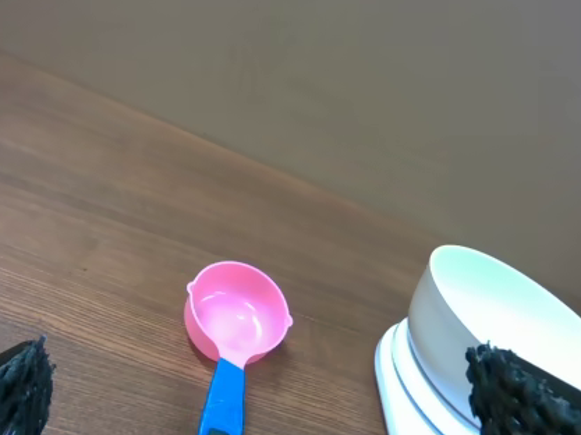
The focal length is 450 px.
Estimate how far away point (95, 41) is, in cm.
57.4
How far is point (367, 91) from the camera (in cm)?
57.9
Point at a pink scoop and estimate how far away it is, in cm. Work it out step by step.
Pixel: (237, 318)
Edges: (197, 276), (270, 349)
Size in the image = sqrt((270 - 197)^2 + (349 - 276)^2) = 103 px
True size: about 7.2 cm
Distance = focal length * true size / size in the image = 450 * 7.2 / 103 = 31.5 cm
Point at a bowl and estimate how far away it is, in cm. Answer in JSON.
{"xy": [479, 304], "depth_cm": 40.5}
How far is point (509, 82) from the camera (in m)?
0.56
